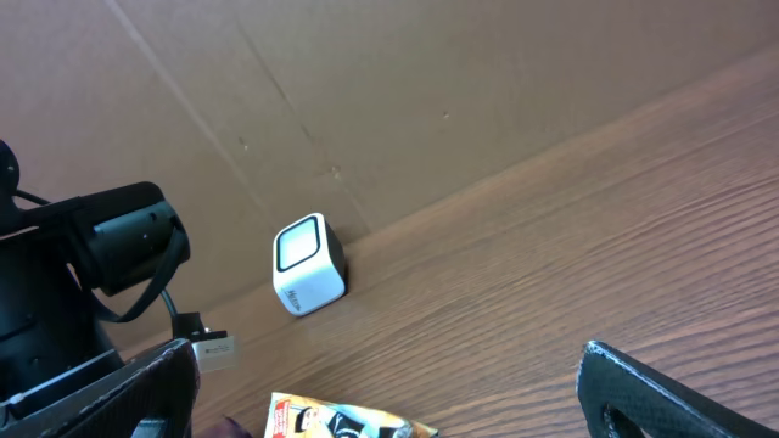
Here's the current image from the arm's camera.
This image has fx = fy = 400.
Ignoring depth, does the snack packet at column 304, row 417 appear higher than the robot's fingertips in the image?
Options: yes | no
no
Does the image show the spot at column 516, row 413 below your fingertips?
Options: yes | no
yes
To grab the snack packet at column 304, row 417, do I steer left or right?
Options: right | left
left
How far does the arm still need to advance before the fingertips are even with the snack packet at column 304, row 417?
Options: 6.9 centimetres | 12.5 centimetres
12.5 centimetres
